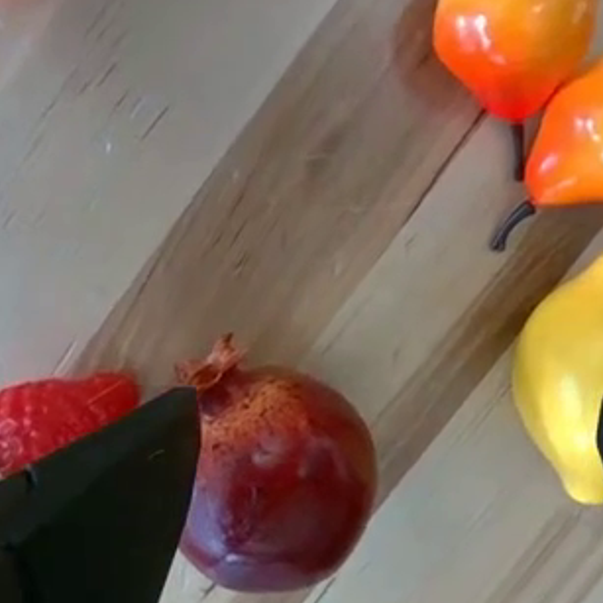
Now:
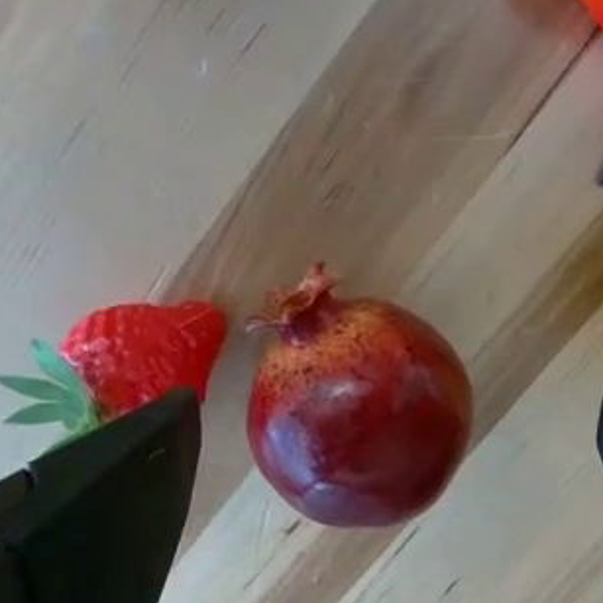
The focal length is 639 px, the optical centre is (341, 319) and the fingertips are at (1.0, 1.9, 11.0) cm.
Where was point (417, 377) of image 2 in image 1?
[320, 449]
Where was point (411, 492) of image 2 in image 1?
[319, 557]
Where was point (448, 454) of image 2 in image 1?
[353, 519]
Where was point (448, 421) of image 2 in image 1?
[352, 487]
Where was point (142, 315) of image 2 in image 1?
[50, 392]
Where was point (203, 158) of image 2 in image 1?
[111, 231]
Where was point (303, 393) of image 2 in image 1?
[212, 469]
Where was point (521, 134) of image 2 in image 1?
[419, 204]
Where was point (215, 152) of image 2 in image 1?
[122, 226]
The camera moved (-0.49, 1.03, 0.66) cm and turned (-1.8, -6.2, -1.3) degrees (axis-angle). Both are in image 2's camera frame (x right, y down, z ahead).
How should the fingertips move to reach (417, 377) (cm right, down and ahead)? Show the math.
Match in image 1: (320, 449)
Lens distortion: small
With the camera's turn undone = (320, 449) rotated by (1.8, 6.2, 1.3) degrees = (386, 429)
Parallax in y = 429 - 377 = 52 px
Pixels from centre = 429 - 319 = 110 px
Depth = (focal length * move down - pixels from centre * move ahead) / parallax = (639 * 1.03 - 110 * 0.66) / 52 = (658.17 - 72.6) / 52 = 585.57 / 52 = 11.3 cm
Right of the camera = (x - centre x) * depth / focal length = (417 - 341) * 11.3 / 639 = 1.3 cm
Down from the camera = (y - centre y) * depth / focal length = (377 - 319) * 11.3 / 639 = 1.0 cm
Offset = (right, down, depth) - fingertips = (1.3, 1.0, 11.3) - (1.0, 1.9, 11.0) = (0.3, -0.9, 0.3) cm
Between the fingers? maybe
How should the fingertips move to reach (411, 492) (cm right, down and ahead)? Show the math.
Match in image 1: (319, 557)
Lens distortion: small
With the camera's turn undone = (319, 557) rotated by (1.8, 6.2, 1.3) degrees = (383, 535)
Parallax in y = 535 - 492 = 43 px
Pixels from centre = 535 - 319 = 216 px
Depth = (focal length * move down - pixels from centre * move ahead) / parallax = (639 * 1.03 - 216 * 0.66) / 43 = (658.17 - 142.56) / 43 = 515.61 / 43 = 12.0 cm
Right of the camera = (x - centre x) * depth / focal length = (411 - 341) * 12.0 / 639 = 1.3 cm
Down from the camera = (y - centre y) * depth / focal length = (492 - 319) * 12.0 / 639 = 3.2 cm
Offset = (right, down, depth) - fingertips = (1.3, 3.2, 12.0) - (1.0, 1.9, 11.0) = (0.3, 1.3, 1.0) cm
Between the fingers? maybe
